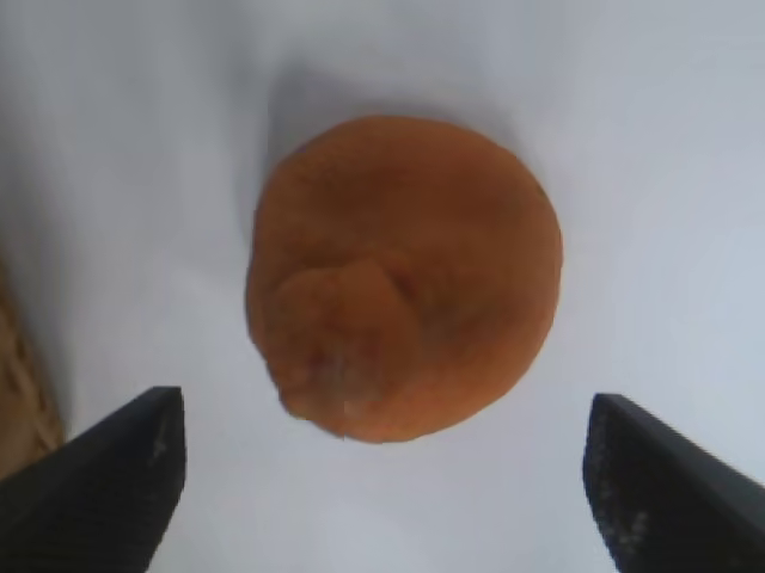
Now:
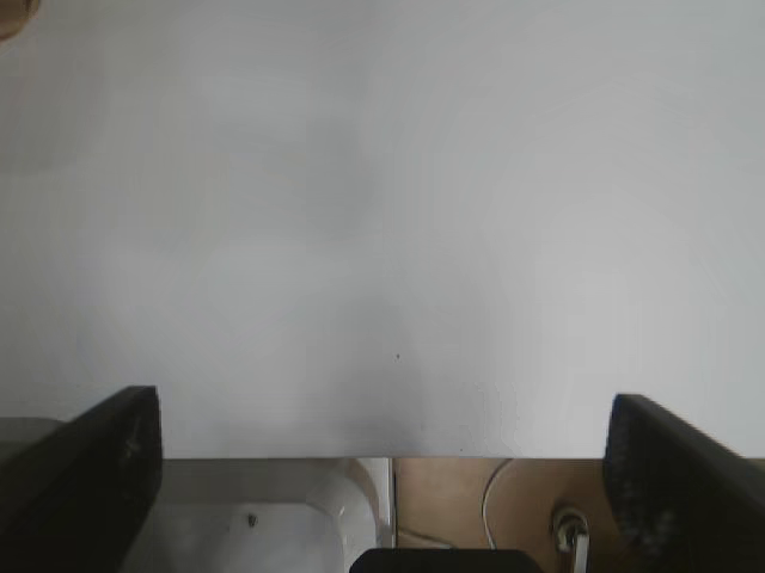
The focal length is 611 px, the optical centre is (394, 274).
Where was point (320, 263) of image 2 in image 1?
out of view
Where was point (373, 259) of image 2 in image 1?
out of view
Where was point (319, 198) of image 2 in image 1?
out of view
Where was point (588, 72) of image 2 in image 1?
out of view
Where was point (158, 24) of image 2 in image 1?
[221, 495]
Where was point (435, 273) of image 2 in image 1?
out of view
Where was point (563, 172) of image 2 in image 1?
out of view
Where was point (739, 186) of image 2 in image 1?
out of view
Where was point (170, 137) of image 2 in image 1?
out of view
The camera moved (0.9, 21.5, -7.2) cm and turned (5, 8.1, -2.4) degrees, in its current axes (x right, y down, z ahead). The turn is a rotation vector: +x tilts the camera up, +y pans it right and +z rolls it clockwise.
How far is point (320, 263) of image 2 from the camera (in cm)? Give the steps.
Same point in image 1: out of view, so can't triangulate
Estimated depth: about 30.7 cm
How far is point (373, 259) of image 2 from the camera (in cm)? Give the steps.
Same point in image 1: out of view, so can't triangulate
Estimated depth: about 30.5 cm
